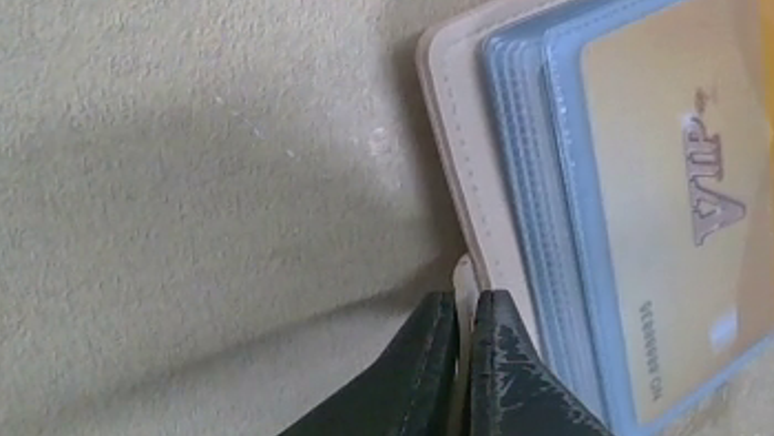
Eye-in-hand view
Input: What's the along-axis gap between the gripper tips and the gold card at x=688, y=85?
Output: roughly 37 mm
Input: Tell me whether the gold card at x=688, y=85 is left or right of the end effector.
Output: right
